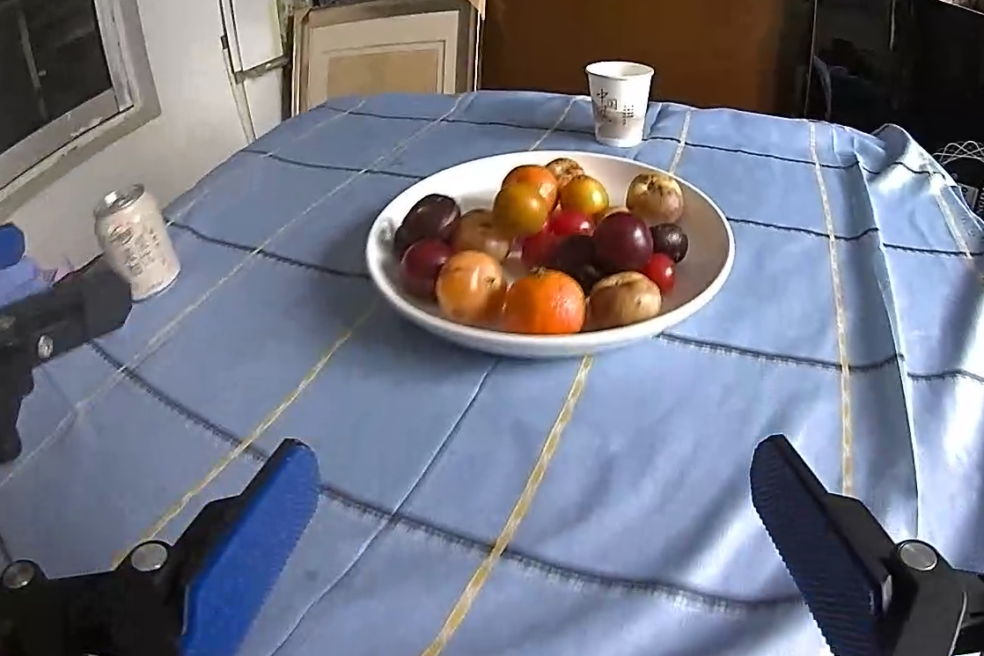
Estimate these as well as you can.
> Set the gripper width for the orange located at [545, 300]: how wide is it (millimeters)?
47
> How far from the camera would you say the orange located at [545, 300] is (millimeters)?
297
